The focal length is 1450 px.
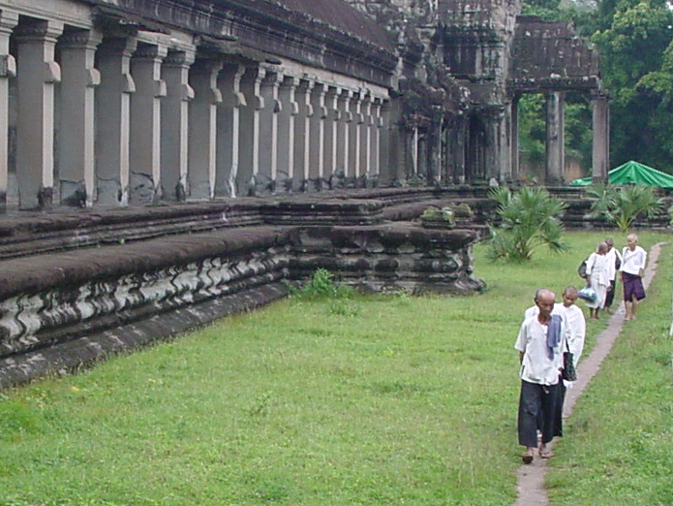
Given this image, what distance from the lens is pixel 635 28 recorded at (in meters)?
52.0

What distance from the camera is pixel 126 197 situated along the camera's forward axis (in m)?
16.7

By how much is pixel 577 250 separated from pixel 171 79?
11940mm

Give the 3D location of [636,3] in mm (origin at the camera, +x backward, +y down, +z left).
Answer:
(-53562, -8941, -10755)

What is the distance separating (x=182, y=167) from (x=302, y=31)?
585cm

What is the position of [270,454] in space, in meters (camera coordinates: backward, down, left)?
(-8.01, 1.12, 0.37)

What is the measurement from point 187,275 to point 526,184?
88.7 feet

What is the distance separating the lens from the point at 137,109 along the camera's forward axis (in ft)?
58.4

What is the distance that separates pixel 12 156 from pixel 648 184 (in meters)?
29.0

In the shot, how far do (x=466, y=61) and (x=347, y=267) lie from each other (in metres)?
22.1

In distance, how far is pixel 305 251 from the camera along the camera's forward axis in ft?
59.2

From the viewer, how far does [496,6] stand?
40166 millimetres

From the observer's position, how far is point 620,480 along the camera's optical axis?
26.2 ft

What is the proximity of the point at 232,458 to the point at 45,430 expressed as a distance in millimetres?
1196

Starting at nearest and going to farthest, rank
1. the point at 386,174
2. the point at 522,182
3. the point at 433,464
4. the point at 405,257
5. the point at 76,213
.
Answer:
the point at 433,464 → the point at 76,213 → the point at 405,257 → the point at 386,174 → the point at 522,182

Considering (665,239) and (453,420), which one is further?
(665,239)

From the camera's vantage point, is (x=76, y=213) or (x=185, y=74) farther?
(x=185, y=74)

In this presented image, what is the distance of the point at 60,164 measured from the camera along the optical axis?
1584cm

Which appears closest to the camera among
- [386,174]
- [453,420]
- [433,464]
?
[433,464]

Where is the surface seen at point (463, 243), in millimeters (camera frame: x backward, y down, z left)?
(-18120, -108, -1563)

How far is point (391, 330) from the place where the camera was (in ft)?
47.1

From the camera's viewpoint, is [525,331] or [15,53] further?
[15,53]

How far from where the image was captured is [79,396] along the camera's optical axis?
9.39m
